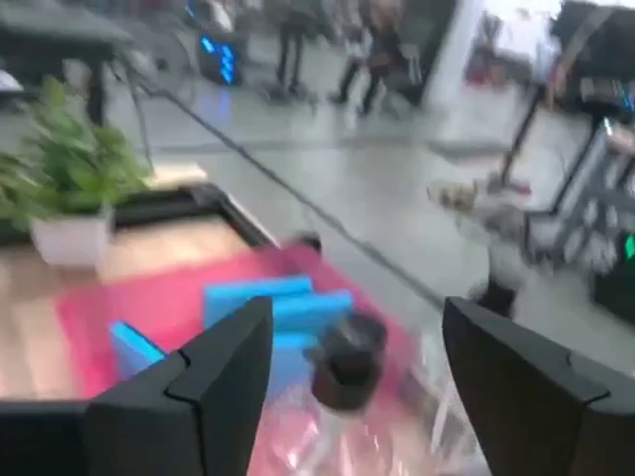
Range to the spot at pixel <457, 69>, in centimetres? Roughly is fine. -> It's 456 centimetres away.
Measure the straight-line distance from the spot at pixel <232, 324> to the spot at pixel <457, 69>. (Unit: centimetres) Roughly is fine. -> About 505 centimetres.
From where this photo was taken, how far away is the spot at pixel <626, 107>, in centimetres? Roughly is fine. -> I'd say 268 centimetres.
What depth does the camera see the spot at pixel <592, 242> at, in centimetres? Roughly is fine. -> The camera is 277 centimetres from the spot at pixel <592, 242>.
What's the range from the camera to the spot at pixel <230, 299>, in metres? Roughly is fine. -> Around 0.39 metres.
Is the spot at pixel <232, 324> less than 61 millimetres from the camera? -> nope
